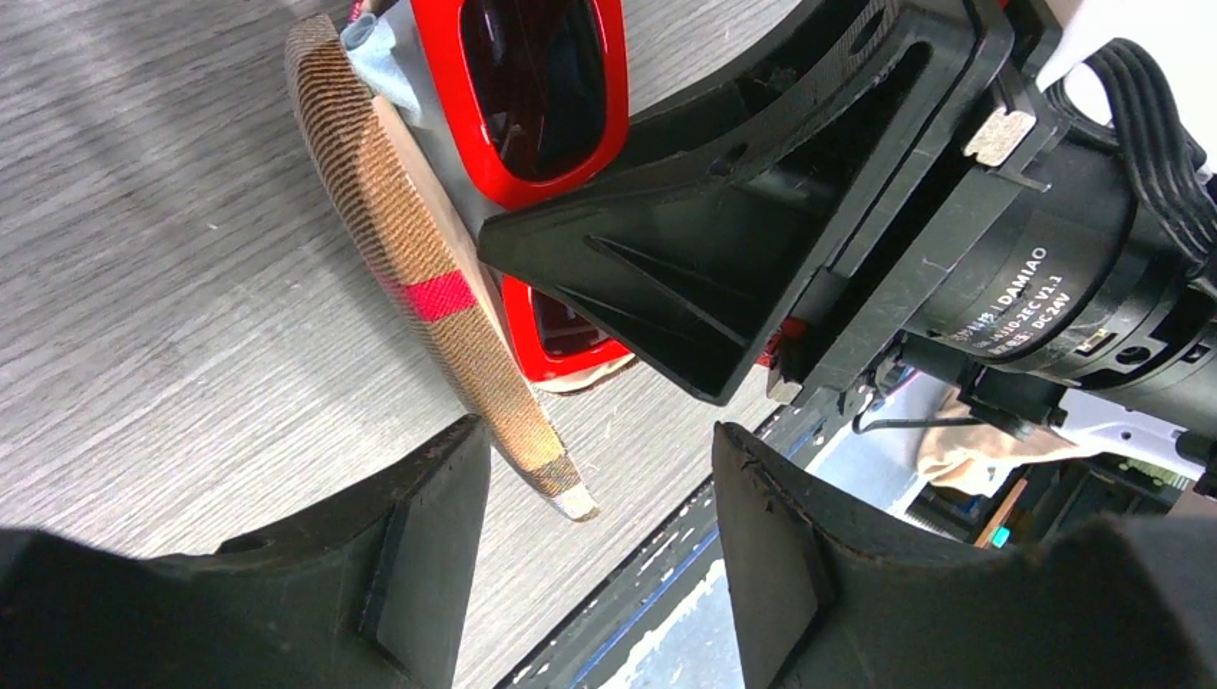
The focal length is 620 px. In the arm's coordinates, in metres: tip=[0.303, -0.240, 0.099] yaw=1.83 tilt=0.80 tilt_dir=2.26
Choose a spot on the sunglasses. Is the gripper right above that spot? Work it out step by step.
Sunglasses: pixel (540, 86)
Spot straight below the gripper: (424, 302)
Gap right in the picture ≈ 0.025 m
Gap up in the picture ≈ 0.067 m
Picture right, in the arm's axes = (cos(yaw), sin(yaw)) = (cos(1.83), sin(1.83)) = (-0.256, 0.967)
Picture up, in the arm's axes = (-sin(yaw), cos(yaw)) = (-0.967, -0.256)
Move = gap right × picture right + gap up × picture up = 0.025 × (-0.256, 0.967) + 0.067 × (-0.967, -0.256) = (-0.071, 0.007) m
Goal = tip + move = (0.303, -0.240) + (-0.071, 0.007) = (0.232, -0.233) m
Length of the move = √((-0.071)² + 0.007²) = 0.071 m
Lined up (within 0.02 m)? 0.071 ≥ 0.02, so no
